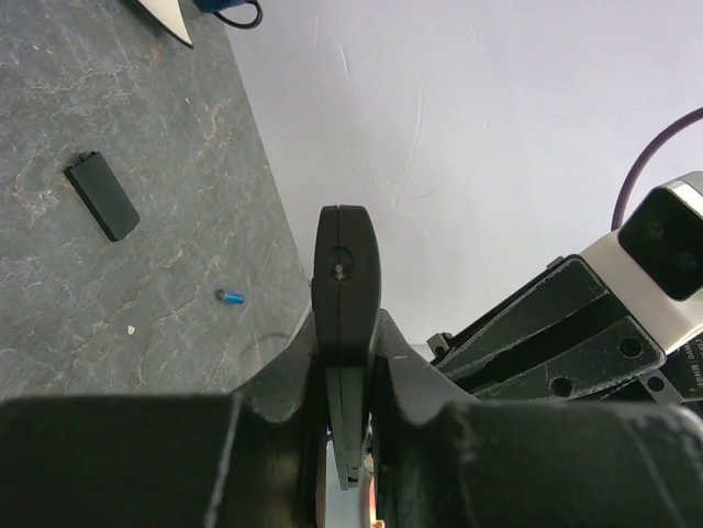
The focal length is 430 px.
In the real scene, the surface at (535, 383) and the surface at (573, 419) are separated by 16.0 centimeters, point to point.
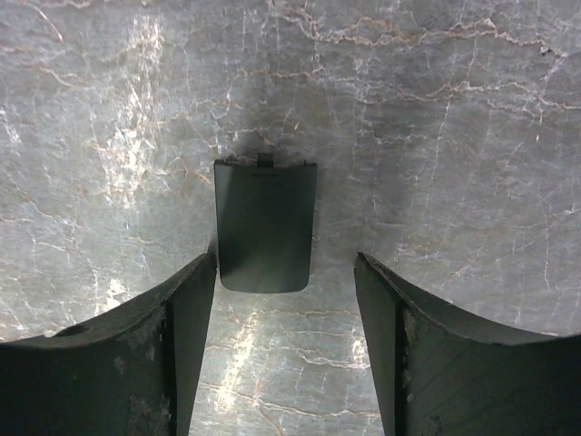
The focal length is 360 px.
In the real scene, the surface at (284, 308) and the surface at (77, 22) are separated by 13.4 centimeters, point to point.
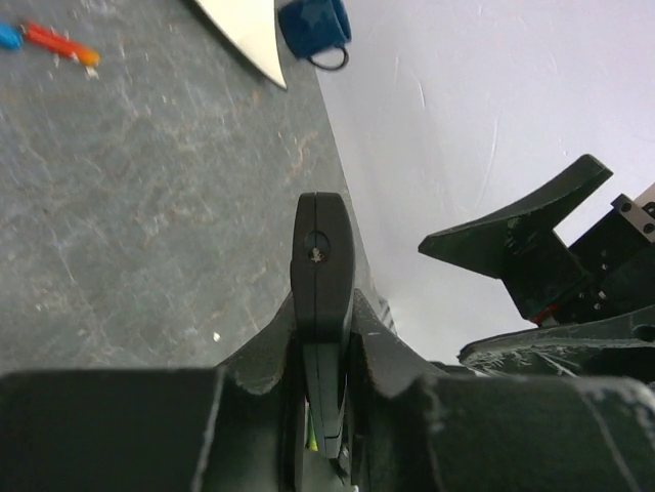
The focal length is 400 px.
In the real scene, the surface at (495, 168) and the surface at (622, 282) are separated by 51.1 centimeters, point to point.
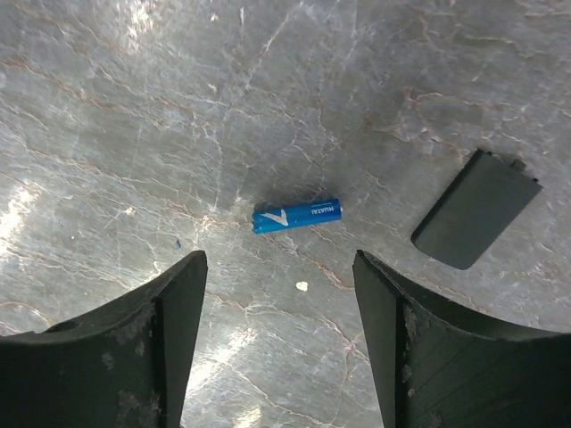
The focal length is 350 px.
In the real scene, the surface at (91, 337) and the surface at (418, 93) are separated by 14.7 centimeters, point to point.
